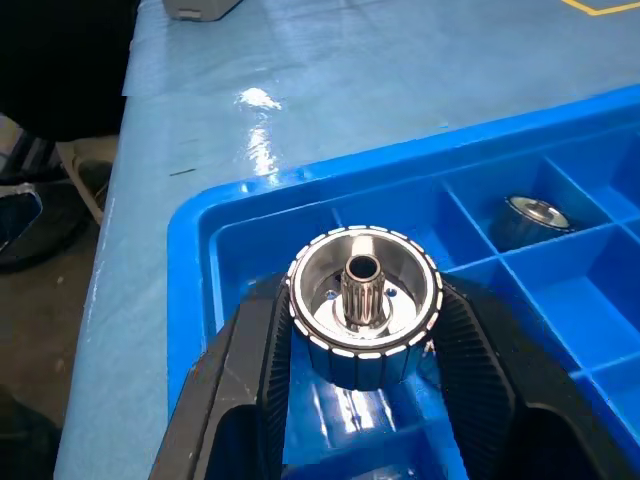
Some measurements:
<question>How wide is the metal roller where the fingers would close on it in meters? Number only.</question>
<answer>0.034</answer>
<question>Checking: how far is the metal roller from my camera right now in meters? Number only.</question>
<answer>0.086</answer>
